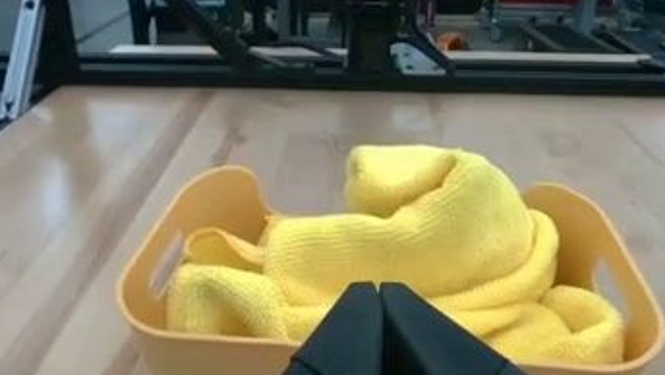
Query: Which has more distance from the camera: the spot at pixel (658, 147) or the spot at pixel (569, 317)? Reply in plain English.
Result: The spot at pixel (658, 147) is further.
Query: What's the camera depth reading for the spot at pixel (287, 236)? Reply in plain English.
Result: Somewhere near 9.9 inches.
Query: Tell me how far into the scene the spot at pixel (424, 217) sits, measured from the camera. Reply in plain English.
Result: Looks like 9.7 inches.
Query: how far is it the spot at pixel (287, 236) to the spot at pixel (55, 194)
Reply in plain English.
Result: Roughly 11.9 inches.
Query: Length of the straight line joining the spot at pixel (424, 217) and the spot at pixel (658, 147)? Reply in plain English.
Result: It's about 16.7 inches.
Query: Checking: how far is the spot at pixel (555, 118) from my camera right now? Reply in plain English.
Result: Approximately 25.3 inches.
